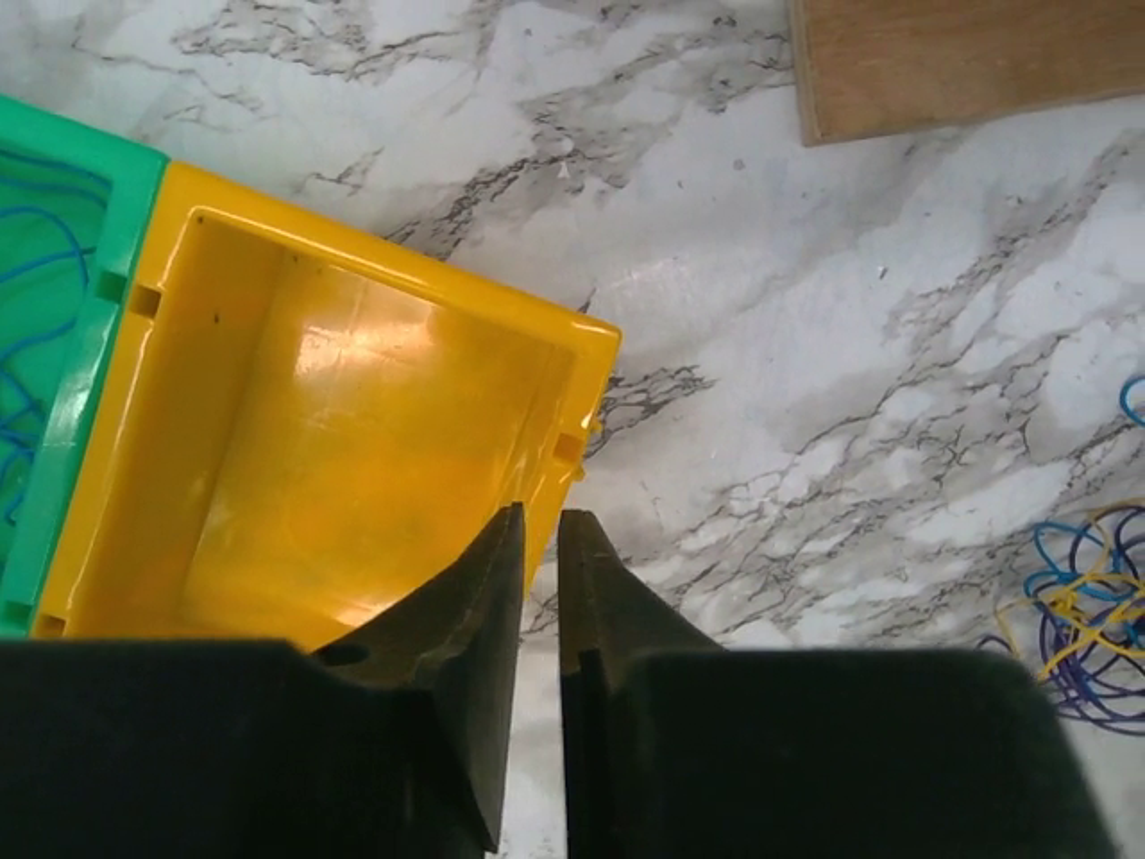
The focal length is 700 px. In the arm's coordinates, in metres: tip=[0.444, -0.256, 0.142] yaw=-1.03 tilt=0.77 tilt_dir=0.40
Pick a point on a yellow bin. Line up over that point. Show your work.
Yellow bin: at (340, 448)
Going straight down, the gripper lands at: (534, 491)
Gap right in the image: about -0.065 m
Gap up in the image: about 0.004 m
Image right, in the arm's axes = (cos(yaw), sin(yaw)) = (cos(-1.03), sin(-1.03)) = (0.515, -0.857)
Image up, in the arm's axes = (-sin(yaw), cos(yaw)) = (0.857, 0.515)
Move = gap right * image right + gap up * image up = -0.065 * (0.515, -0.857) + 0.004 * (0.857, 0.515) = (-0.030, 0.058) m
Goal = tip + move = (0.444, -0.256) + (-0.030, 0.058) = (0.414, -0.198) m
Distance to move = sqrt((-0.030)^2 + 0.058^2) = 0.065 m
Lined up before moving (within 0.02 m)? 0.065 >= 0.02, so no
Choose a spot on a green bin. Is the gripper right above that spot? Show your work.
Green bin: at (108, 215)
Going straight down, the gripper lands at: (534, 491)
Gap right in the image: about -0.101 m
Gap up in the image: about 0.071 m
Image right, in the arm's axes = (cos(yaw), sin(yaw)) = (cos(-1.03), sin(-1.03)) = (0.515, -0.857)
Image up, in the arm's axes = (-sin(yaw), cos(yaw)) = (0.857, 0.515)
Move = gap right * image right + gap up * image up = -0.101 * (0.515, -0.857) + 0.071 * (0.857, 0.515) = (0.009, 0.123) m
Goal = tip + move = (0.444, -0.256) + (0.009, 0.123) = (0.453, -0.133) m
Distance to move = sqrt(0.009^2 + 0.123^2) = 0.123 m
Lined up (within 0.02 m)? 0.123 >= 0.02, so no
